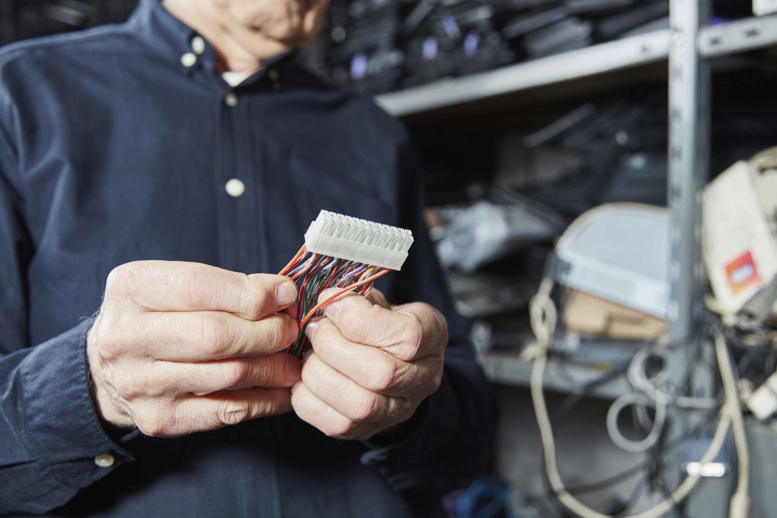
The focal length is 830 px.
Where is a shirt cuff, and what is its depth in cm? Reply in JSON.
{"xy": [65, 418], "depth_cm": 48.7}
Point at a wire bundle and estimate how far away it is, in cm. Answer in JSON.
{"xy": [323, 280], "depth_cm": 47.1}
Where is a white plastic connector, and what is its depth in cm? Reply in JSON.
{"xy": [358, 240], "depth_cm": 44.4}
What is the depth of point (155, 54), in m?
0.66
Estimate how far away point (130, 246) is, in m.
0.58
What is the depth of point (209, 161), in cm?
63.3
